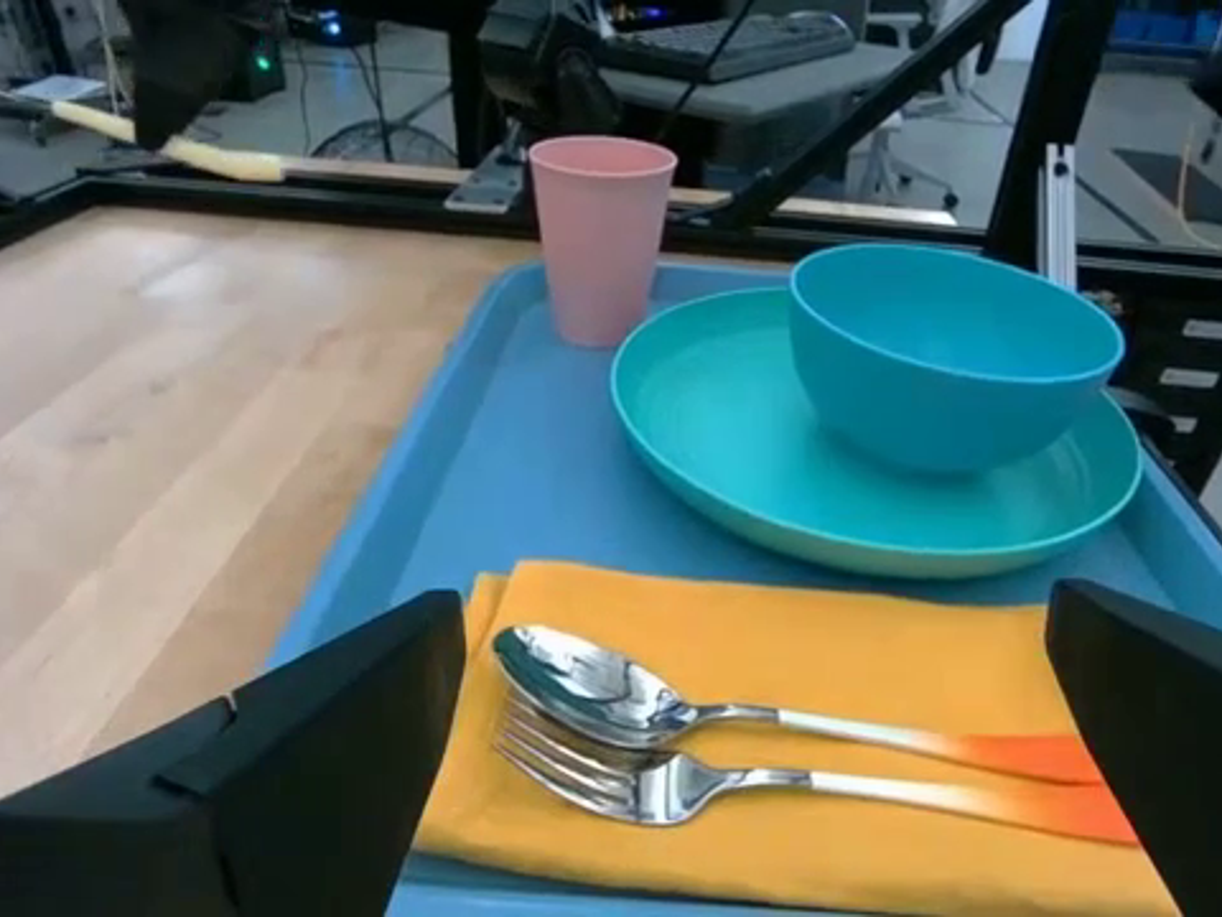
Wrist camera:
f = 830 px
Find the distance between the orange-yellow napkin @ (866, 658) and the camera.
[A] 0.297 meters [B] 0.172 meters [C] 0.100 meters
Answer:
A
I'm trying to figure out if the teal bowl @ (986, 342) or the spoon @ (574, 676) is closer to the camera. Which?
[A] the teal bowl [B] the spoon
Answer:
B
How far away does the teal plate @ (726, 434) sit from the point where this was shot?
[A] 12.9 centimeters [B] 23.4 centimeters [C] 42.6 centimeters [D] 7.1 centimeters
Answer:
C
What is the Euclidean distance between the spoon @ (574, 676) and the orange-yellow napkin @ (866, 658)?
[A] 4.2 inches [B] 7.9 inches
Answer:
A
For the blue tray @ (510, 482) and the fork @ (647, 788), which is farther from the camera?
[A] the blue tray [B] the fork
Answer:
A
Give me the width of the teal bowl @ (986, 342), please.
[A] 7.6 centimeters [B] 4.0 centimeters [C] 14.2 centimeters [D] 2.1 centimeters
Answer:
C
